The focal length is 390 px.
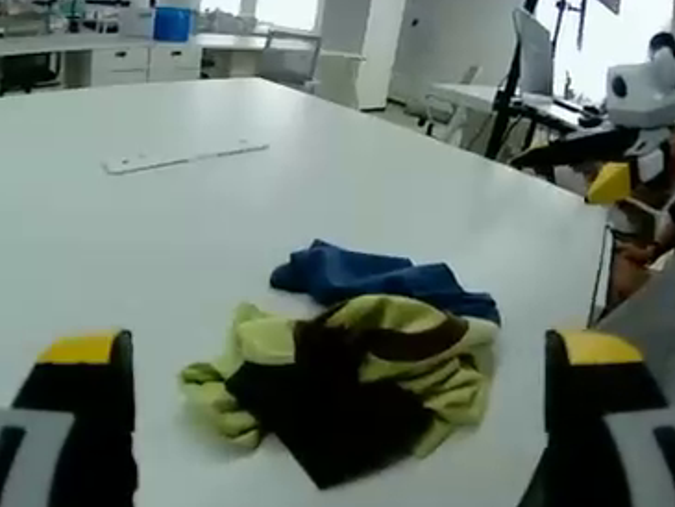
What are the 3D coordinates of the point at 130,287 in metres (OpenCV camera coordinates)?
(-0.179, 0.038, 0.308)

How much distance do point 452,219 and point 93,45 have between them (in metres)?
2.370

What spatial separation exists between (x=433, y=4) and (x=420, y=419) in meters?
5.628

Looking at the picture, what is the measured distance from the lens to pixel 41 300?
10.20 inches

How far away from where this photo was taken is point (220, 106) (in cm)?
86.7

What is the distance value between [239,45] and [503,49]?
346.7cm

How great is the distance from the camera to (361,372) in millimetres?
226

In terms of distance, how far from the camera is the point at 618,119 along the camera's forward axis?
309mm

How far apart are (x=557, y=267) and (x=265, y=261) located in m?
0.372

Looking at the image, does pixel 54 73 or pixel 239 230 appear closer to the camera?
pixel 239 230

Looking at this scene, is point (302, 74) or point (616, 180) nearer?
point (616, 180)

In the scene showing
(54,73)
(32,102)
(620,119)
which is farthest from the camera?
(54,73)

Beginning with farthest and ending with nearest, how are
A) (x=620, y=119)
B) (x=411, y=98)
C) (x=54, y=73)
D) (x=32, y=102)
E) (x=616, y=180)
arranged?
(x=411, y=98), (x=54, y=73), (x=32, y=102), (x=620, y=119), (x=616, y=180)

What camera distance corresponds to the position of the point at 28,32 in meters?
2.277

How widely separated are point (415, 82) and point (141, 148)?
5172 mm

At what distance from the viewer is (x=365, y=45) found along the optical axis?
410.7 cm

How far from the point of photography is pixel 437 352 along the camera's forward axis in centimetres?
23.9

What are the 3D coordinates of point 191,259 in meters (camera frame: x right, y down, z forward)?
(-0.140, 0.010, 0.360)

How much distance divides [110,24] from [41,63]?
3282 millimetres

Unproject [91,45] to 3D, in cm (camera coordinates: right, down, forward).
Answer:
(-155.5, -120.0, 180.8)

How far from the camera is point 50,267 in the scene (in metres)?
0.293

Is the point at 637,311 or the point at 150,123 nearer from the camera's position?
the point at 637,311

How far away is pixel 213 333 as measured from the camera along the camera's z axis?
29.0 centimetres
